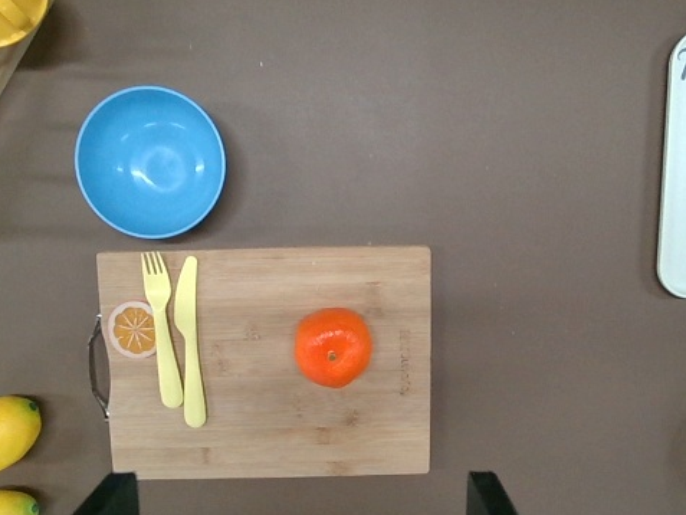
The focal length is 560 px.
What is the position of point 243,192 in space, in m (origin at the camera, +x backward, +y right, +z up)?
(-0.556, -0.099, 0.065)

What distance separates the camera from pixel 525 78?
551mm

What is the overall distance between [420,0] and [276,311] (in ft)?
1.090

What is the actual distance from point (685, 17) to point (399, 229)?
0.347 metres

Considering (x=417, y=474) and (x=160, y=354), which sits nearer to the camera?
(x=160, y=354)

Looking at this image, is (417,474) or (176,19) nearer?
(176,19)

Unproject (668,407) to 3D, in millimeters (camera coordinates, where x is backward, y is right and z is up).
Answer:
(-585, 345, -160)

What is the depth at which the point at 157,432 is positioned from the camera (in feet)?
1.848

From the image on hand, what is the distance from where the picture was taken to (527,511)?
0.592 meters

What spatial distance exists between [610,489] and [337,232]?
0.405 metres

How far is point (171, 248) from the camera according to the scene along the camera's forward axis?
558mm

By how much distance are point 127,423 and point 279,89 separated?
369mm

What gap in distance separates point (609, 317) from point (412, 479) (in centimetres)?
26.7

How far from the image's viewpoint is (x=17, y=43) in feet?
1.700

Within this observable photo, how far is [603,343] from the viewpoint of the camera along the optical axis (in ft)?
1.893

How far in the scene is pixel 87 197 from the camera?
0.500 m

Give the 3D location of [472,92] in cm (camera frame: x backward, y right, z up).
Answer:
(-55.1, 12.7, 16.1)

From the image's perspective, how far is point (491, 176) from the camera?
55.9cm

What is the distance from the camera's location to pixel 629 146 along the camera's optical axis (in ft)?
1.836

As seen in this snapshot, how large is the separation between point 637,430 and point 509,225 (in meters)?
0.263
